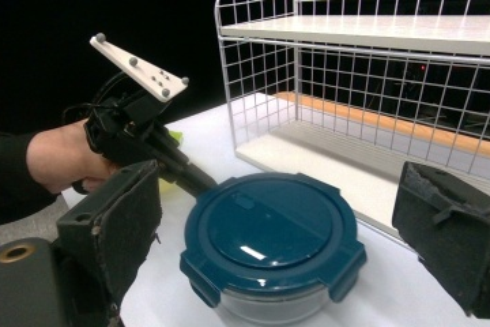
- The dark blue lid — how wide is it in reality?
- About 0.137 metres.
